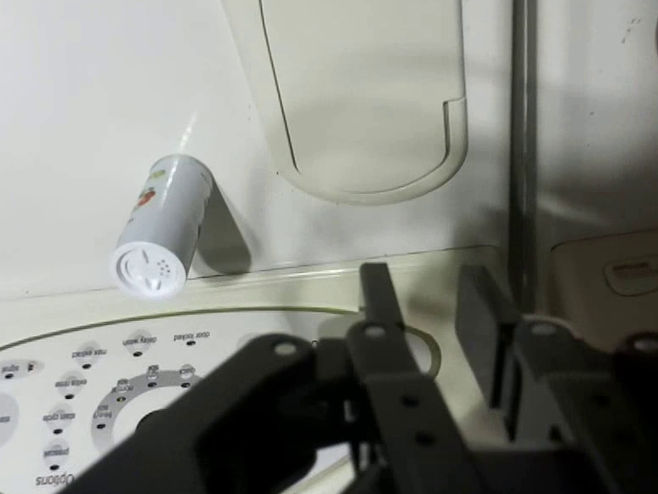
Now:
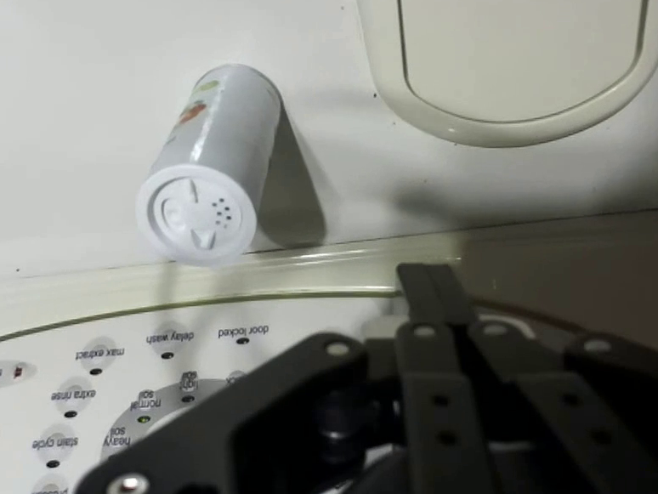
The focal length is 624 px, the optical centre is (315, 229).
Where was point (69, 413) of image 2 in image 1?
[68, 396]
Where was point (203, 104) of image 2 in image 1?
[154, 191]
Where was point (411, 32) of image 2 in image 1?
[296, 137]
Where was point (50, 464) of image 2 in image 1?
[56, 431]
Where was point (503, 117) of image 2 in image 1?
[365, 189]
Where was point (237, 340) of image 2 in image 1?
[187, 342]
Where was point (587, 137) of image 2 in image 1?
[427, 199]
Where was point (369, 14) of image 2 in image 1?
[266, 124]
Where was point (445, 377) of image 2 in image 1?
on the gripper
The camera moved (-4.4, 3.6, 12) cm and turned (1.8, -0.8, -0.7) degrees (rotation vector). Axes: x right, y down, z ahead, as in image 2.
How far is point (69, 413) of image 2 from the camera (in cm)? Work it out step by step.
Same point in image 1: (68, 396)
Lens distortion: small
Without the rotation = (68, 396) rotated by (-1.8, 0.8, 0.7) degrees = (74, 413)
Disparity in x = 74 - 69 = 5 px, too small to triangulate
Depth ≈ 29.4 cm
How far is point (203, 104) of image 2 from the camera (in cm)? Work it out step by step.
Same point in image 1: (154, 191)
Lens distortion: small
Without the rotation = (154, 191) rotated by (-1.8, 0.8, 0.7) degrees = (164, 209)
Disparity in y = 209 - 104 = 105 px
Pixels from centre = 209 - 229 = -20 px
Depth = (focal length × move down - pixels from centre × move ahead) / disparity = (624 × 3.6 - (-20) × 12) / 105 = (2246.4 - (-240)) / 105 = 2486.4 / 105 = 23.7 cm
